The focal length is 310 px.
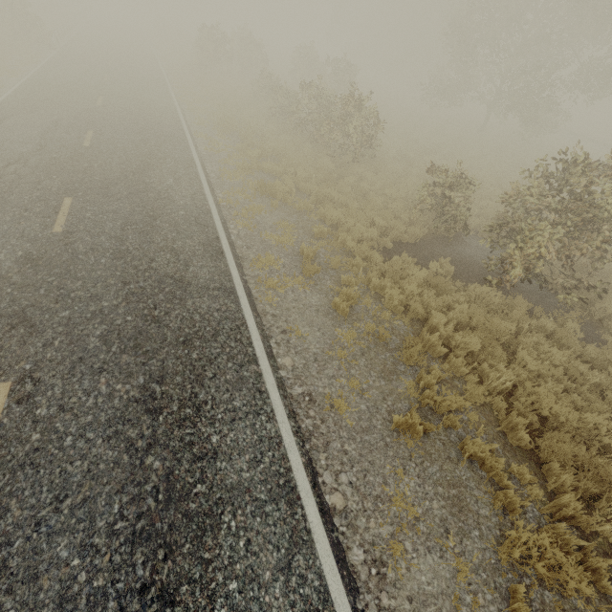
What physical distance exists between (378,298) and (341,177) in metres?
8.34

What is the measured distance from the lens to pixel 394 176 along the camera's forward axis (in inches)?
573

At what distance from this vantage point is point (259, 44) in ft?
90.0

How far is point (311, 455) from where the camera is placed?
14.7ft

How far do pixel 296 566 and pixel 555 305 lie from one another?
32.6ft

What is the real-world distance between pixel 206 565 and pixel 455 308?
7.17m

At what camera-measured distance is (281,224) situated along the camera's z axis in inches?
376

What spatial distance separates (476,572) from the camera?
151 inches

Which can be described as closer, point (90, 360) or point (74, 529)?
point (74, 529)

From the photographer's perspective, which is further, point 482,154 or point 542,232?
point 482,154

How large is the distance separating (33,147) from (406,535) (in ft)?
47.1

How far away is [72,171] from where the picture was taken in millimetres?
9164

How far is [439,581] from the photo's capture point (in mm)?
3697

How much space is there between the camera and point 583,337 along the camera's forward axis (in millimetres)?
8211

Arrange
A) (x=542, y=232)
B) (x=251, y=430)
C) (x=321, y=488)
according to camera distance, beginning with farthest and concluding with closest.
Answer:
(x=542, y=232) > (x=251, y=430) > (x=321, y=488)

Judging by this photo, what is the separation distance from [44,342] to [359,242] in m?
8.20

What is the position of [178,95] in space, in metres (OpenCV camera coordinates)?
(-8.25, -13.63, 19.78)

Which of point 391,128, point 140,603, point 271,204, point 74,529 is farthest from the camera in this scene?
point 391,128

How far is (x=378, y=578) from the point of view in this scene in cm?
362

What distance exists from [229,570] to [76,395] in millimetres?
3079

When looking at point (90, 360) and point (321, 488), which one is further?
point (90, 360)
